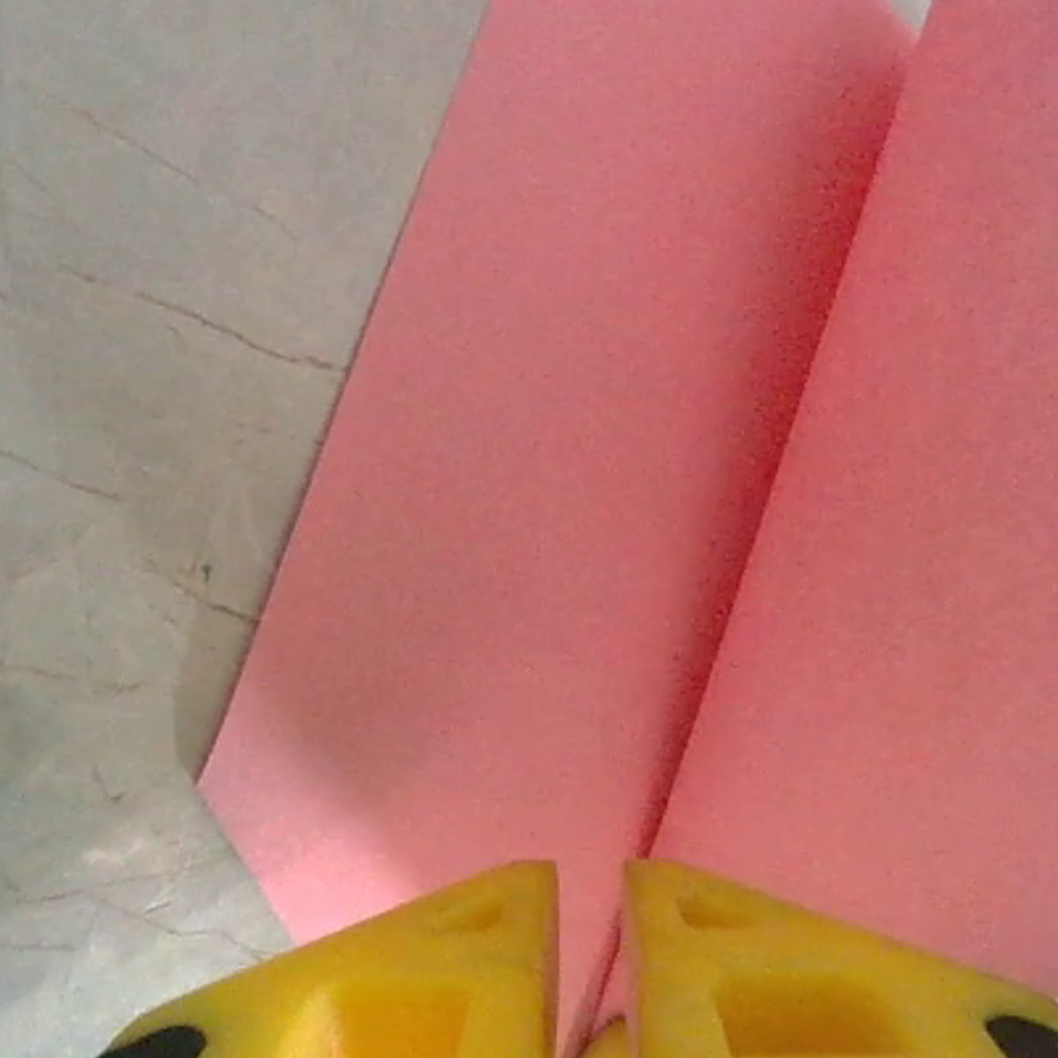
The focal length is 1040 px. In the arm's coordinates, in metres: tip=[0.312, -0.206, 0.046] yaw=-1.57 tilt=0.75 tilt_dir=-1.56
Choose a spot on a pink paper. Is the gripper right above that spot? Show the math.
Pink paper: at (969, 729)
Going straight down, the gripper lands at: (426, 782)
Error right in the image ≈ 0.038 m
Error up in the image ≈ 0.008 m
Image right, in the arm's axes = (cos(yaw), sin(yaw)) = (cos(-1.57), sin(-1.57)) = (0.001, -1.000)
Image up, in the arm's axes = (-sin(yaw), cos(yaw)) = (1.000, 0.001)
Move = error right * image right + error up * image up = 0.038 * (0.001, -1.000) + 0.008 * (1.000, 0.001) = (0.008, -0.038) m
Target = tip + move = (0.312, -0.206) + (0.008, -0.038) = (0.320, -0.244) m
Distance to move = sqrt(0.008^2 + (-0.038)^2) = 0.039 m
Lined up (within 0.02 m)? 0.039 >= 0.02, so no
